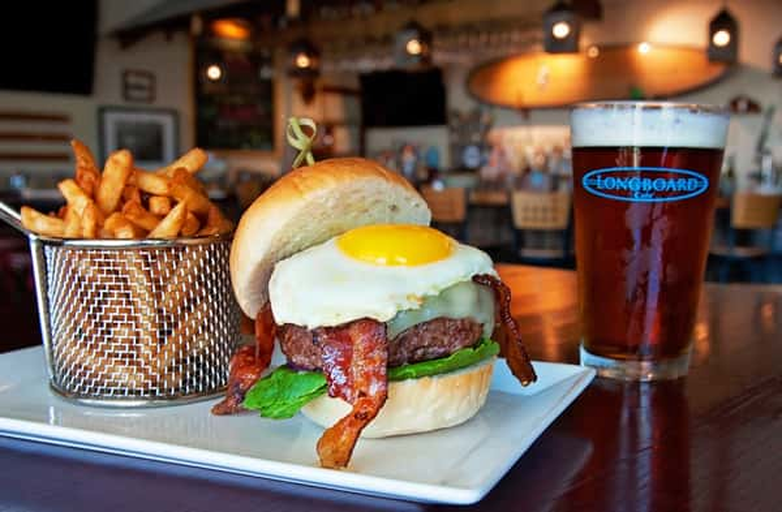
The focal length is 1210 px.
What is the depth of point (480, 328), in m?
0.584
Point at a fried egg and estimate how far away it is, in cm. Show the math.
Location: (370, 274)
Edges: (269, 295), (485, 253)
Span in pixels = sqrt((485 - 269)^2 + (295 - 253)^2) = 220 px
Actual span ≈ 10.0 cm
Depth = focal length * actual span / span in pixels = 1210 * 10.0 / 220 = 55.0 cm
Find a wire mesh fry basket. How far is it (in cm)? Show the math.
Location: (136, 318)
Edges: (39, 302), (237, 334)
Span in pixels = sqrt((237 - 39)^2 + (334 - 302)^2) = 201 px
Actual span ≈ 10.1 cm
Depth = focal length * actual span / span in pixels = 1210 * 10.1 / 201 = 60.8 cm
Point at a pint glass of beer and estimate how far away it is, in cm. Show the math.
Location: (641, 229)
Edges: (634, 378), (649, 104)
Span in pixels = sqrt((649 - 634)^2 + (378 - 104)^2) = 274 px
Actual span ≈ 14.5 cm
Depth = focal length * actual span / span in pixels = 1210 * 14.5 / 274 = 64.0 cm
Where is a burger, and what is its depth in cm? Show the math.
Location: (364, 309)
Edges: (252, 205), (473, 413)
Span in pixels = sqrt((473 - 252)^2 + (413 - 205)^2) = 303 px
Actual span ≈ 14.0 cm
Depth = focal length * actual span / span in pixels = 1210 * 14.0 / 303 = 55.9 cm
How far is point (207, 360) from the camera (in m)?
0.616
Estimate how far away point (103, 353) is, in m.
0.608
